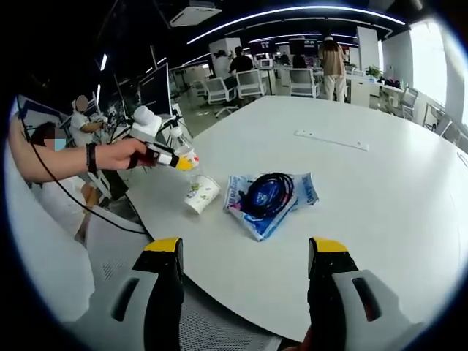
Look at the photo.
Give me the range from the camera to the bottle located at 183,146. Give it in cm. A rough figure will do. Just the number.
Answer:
37
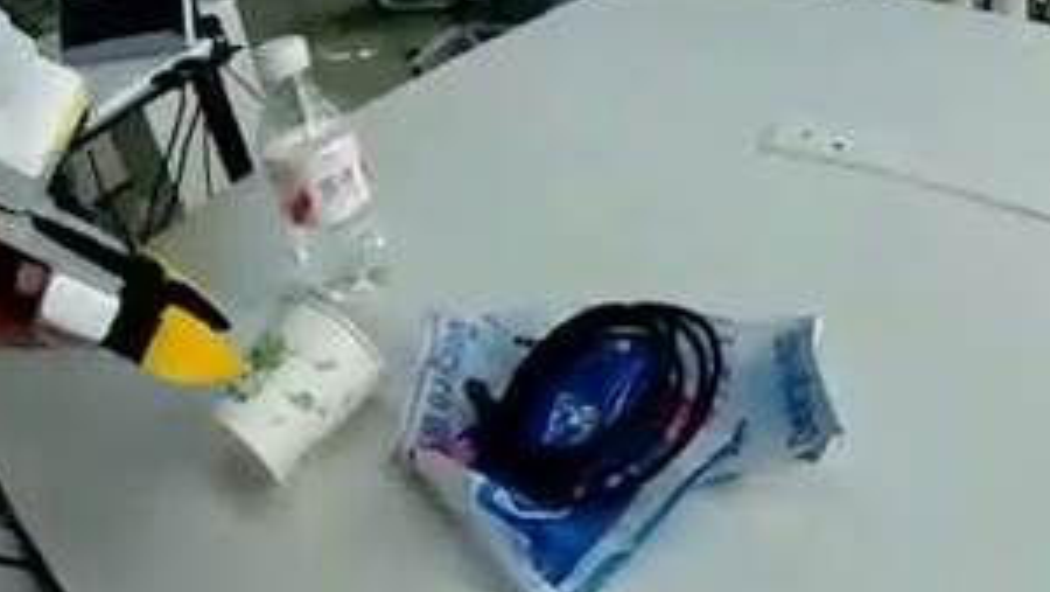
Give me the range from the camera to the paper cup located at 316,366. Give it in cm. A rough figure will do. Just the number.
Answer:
35
